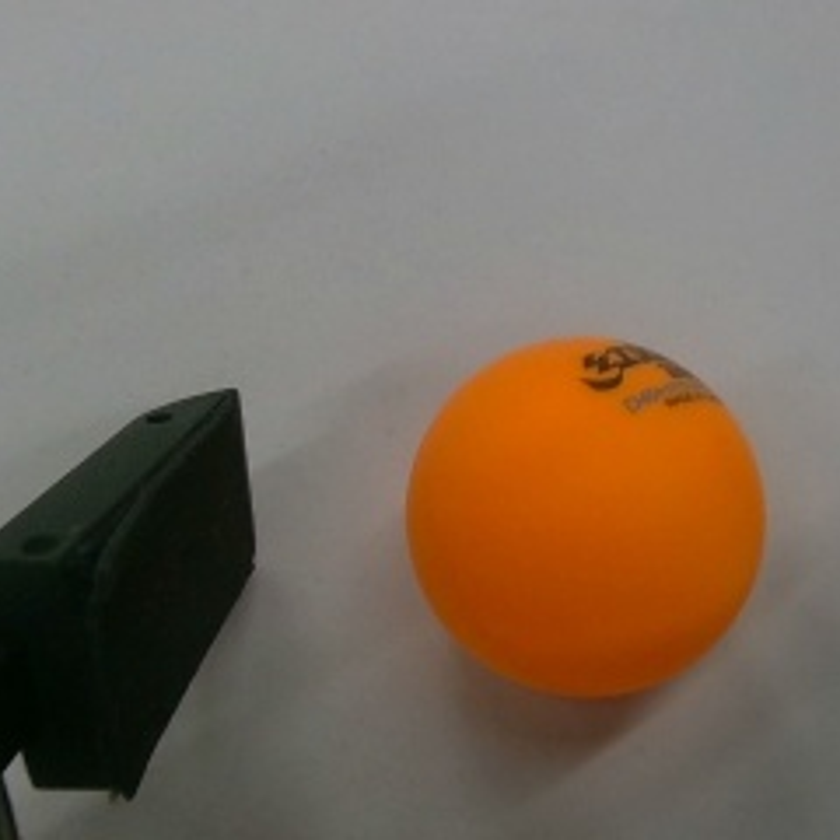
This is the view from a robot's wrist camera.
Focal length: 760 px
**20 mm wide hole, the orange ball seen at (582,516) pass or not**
No.

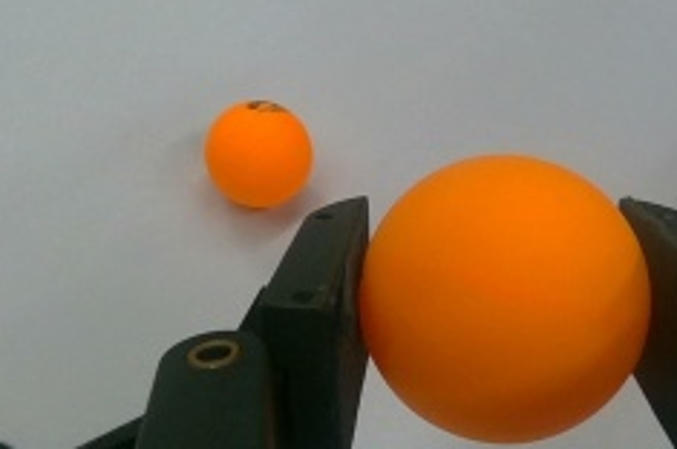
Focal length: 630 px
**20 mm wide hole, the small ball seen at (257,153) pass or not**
No.

